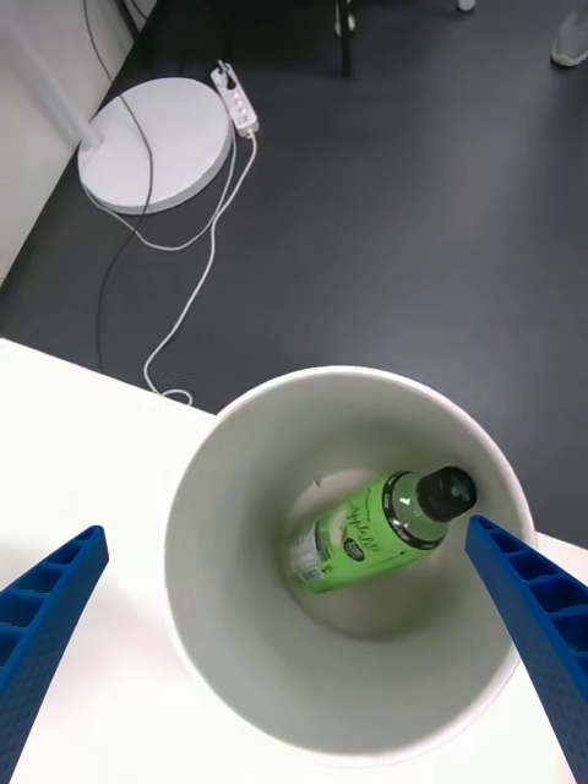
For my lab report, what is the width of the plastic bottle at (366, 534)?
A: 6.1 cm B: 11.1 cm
A: 6.1 cm

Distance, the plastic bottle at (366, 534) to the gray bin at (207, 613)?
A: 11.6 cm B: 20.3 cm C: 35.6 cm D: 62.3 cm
A: 11.6 cm

